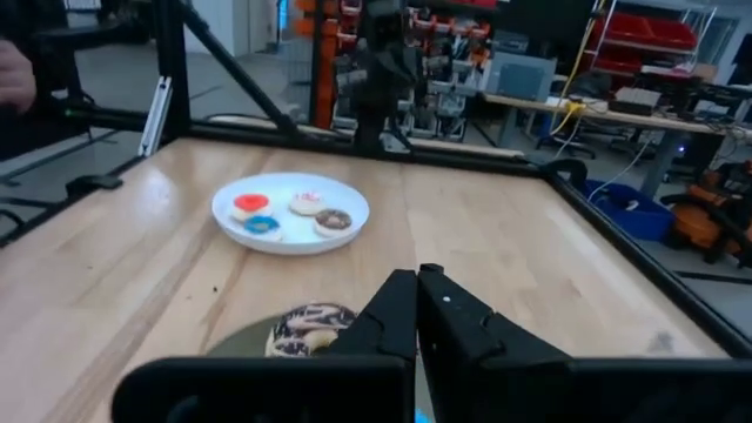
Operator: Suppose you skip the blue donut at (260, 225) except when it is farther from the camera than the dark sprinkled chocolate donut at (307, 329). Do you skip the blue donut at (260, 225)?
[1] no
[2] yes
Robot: 1
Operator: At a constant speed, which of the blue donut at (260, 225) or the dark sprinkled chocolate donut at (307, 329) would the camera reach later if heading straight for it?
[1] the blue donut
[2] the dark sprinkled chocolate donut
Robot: 1
